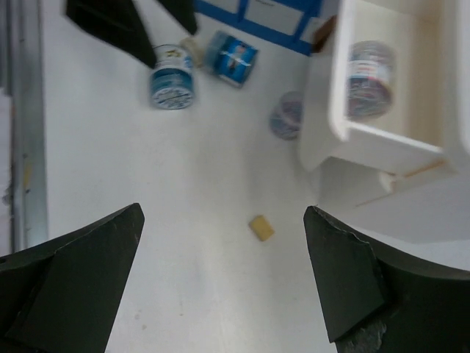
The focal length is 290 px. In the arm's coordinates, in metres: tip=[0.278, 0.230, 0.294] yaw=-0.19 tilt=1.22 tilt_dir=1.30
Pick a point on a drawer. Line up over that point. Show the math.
Drawer: at (423, 132)
Spot straight below the gripper: (190, 252)
Error right in the picture ≈ 0.204 m
Error up in the picture ≈ 0.101 m
Picture right, in the arm's axes = (cos(yaw), sin(yaw)) = (cos(-0.19), sin(-0.19)) = (0.982, -0.189)
Picture up, in the arm's axes = (-sin(yaw), cos(yaw)) = (0.189, 0.982)
Move = error right · picture right + error up · picture up = 0.204 · (0.982, -0.189) + 0.101 · (0.189, 0.982) = (0.219, 0.061) m
Target = tip + move = (0.278, 0.230) + (0.219, 0.061) = (0.497, 0.291) m
Length of the move = √(0.219² + 0.061²) = 0.227 m
Lined up before the move (within 0.02 m)? 0.227 ≥ 0.02, so no
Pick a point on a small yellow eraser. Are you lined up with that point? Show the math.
Small yellow eraser: at (260, 226)
Spot straight below the gripper: (190, 252)
Error right in the picture ≈ 0.096 m
Error up in the picture ≈ 0.039 m
Picture right, in the arm's axes = (cos(yaw), sin(yaw)) = (cos(-0.19), sin(-0.19)) = (0.982, -0.189)
Picture up, in the arm's axes = (-sin(yaw), cos(yaw)) = (0.189, 0.982)
Move = error right · picture right + error up · picture up = 0.096 · (0.982, -0.189) + 0.039 · (0.189, 0.982) = (0.102, 0.020) m
Target = tip + move = (0.278, 0.230) + (0.102, 0.020) = (0.380, 0.250) m
Length of the move = √(0.102² + 0.020²) = 0.104 m
Lined up (within 0.02 m)? 0.104 ≥ 0.02, so no
